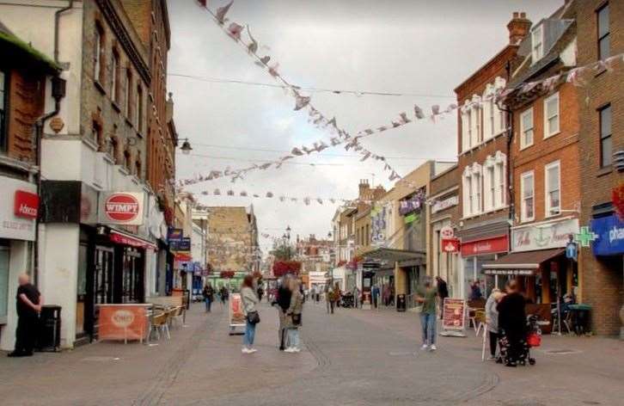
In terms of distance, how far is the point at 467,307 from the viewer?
26.8m

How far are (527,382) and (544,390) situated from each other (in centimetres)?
104

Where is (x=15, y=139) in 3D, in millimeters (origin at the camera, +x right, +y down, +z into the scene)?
(-6377, -1361, 17516)

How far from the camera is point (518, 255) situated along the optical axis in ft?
95.3

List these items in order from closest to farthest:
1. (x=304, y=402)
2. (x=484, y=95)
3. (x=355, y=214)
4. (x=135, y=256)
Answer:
(x=304, y=402) < (x=135, y=256) < (x=484, y=95) < (x=355, y=214)

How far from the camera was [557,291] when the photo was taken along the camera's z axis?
2652 cm

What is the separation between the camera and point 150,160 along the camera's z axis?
33.1m

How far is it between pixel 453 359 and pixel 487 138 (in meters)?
18.4

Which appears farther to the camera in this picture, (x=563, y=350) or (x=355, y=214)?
(x=355, y=214)

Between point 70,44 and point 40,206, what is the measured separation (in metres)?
3.77

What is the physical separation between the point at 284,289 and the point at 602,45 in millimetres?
12000

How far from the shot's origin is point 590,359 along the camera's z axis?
1709 centimetres

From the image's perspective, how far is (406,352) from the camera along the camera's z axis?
18.1 m

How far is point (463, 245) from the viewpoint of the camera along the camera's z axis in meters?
36.7

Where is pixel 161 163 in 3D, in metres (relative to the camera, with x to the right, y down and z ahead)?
(-7.22, -1.91, 38.94)

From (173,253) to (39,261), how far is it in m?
24.9

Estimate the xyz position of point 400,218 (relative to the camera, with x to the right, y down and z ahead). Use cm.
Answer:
(552, 94, 5094)

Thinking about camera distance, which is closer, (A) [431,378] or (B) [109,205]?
(A) [431,378]

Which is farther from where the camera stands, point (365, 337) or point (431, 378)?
point (365, 337)

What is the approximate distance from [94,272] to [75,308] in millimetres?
2047

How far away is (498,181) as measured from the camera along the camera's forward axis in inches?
1281

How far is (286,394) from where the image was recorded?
11539 mm

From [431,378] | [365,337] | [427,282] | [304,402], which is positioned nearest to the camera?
[304,402]
